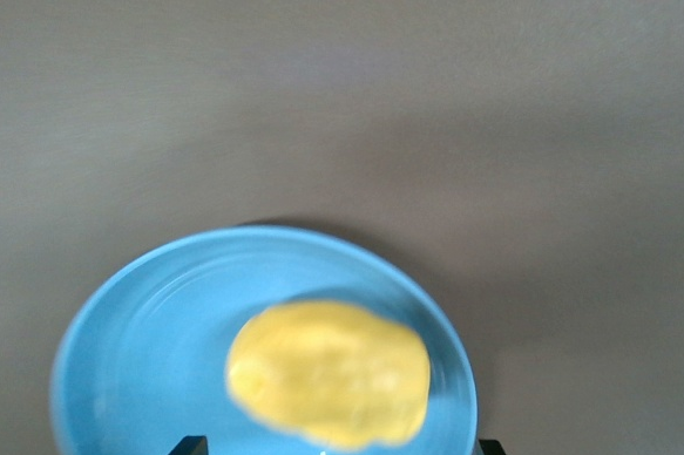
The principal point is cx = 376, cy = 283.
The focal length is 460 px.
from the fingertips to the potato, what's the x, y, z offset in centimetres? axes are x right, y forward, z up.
(-0.8, 1.9, 2.3)
